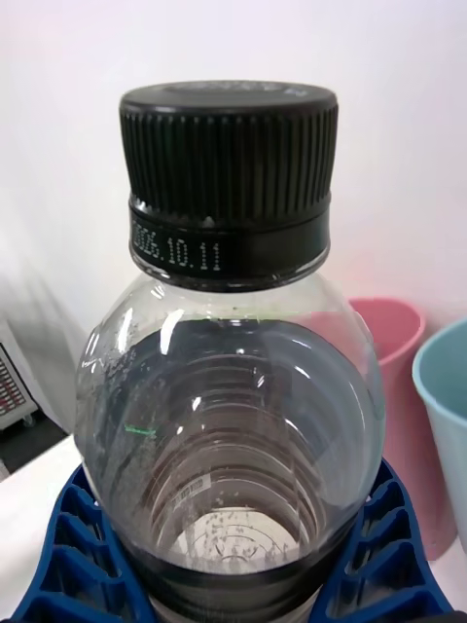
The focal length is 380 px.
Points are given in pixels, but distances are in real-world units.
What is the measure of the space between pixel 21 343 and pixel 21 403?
15.02 inches

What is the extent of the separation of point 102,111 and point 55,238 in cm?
50.0

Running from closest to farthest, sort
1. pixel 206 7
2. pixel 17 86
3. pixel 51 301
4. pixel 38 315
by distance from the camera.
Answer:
pixel 206 7, pixel 17 86, pixel 51 301, pixel 38 315

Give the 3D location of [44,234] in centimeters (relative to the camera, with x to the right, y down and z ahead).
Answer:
(-51.9, -22.5, 106.5)

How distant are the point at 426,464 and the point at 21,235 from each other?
128.4cm

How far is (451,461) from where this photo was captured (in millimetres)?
237

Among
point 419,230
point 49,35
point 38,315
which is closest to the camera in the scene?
point 419,230

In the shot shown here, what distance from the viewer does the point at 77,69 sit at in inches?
23.93

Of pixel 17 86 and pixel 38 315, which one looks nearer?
pixel 17 86

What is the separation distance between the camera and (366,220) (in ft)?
1.24

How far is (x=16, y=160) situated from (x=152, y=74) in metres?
0.65

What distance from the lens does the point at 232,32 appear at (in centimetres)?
38.8

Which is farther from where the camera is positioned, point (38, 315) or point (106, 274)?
point (38, 315)

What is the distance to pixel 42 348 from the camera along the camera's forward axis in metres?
1.84

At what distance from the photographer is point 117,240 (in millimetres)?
779

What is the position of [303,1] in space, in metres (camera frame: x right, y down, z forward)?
(0.064, -0.272, 0.328)

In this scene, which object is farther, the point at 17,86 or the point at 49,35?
the point at 17,86

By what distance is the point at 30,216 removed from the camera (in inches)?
42.75

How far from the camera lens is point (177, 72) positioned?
46.4cm

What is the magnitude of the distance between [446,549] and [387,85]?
0.42 m

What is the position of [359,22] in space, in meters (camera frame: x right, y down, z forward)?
(0.105, -0.237, 0.306)

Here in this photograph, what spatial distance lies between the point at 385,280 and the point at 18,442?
2.77 metres

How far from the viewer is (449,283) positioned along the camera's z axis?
34.8 cm
